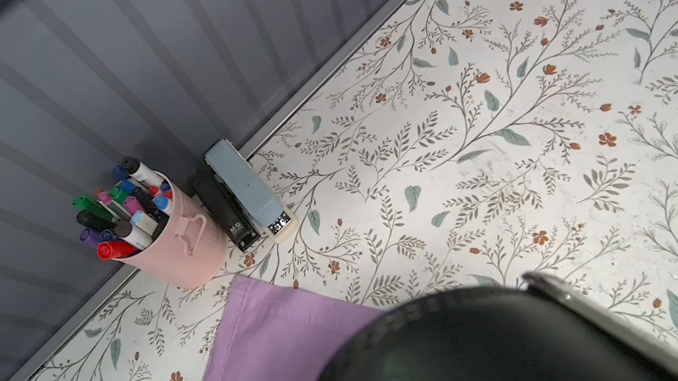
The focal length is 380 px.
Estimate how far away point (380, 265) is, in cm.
41.3
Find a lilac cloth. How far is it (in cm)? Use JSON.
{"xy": [282, 330], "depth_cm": 40.7}
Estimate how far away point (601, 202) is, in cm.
38.0
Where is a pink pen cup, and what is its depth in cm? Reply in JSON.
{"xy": [185, 255], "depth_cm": 40.3}
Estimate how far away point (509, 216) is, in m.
0.40
